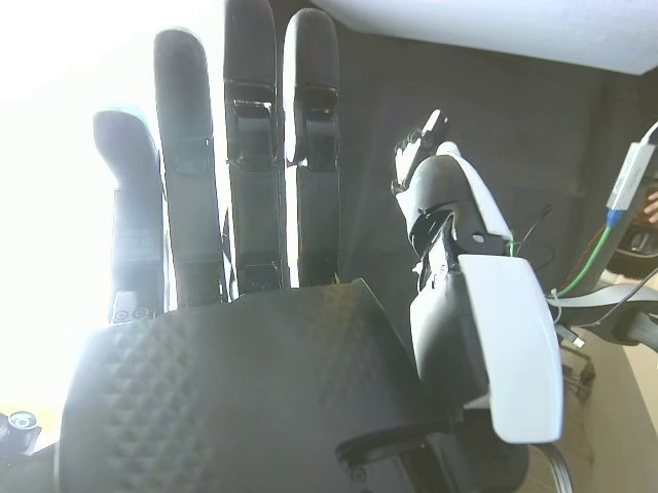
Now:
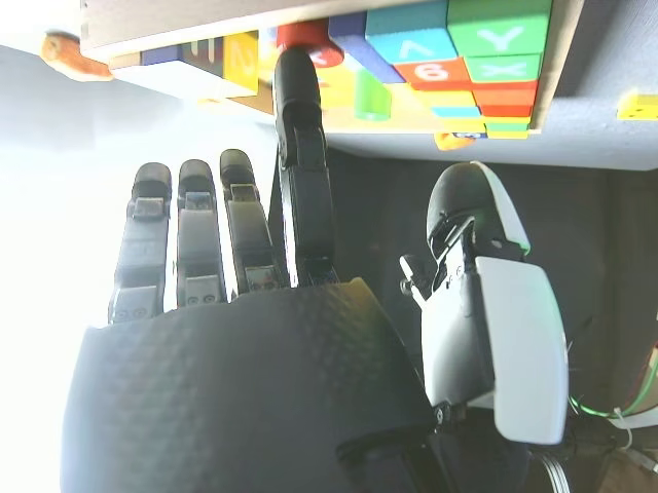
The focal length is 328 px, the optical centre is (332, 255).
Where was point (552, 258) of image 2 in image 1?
[531, 165]
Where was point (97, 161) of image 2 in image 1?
out of view
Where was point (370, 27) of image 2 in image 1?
out of view
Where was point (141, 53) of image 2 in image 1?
out of view
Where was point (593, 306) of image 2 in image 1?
[558, 217]
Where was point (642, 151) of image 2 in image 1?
[638, 44]
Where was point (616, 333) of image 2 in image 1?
[572, 246]
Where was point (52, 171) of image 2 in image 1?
out of view
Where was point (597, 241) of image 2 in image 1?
[577, 154]
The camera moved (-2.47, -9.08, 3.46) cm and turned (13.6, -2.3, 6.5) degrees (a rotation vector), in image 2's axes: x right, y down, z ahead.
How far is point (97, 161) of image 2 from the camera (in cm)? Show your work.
In image 1: out of view, so can't triangulate
Depth by eye ≈ 40.4 cm
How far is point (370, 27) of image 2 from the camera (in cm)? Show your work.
In image 1: out of view, so can't triangulate
Depth by eye ≈ 12.2 cm
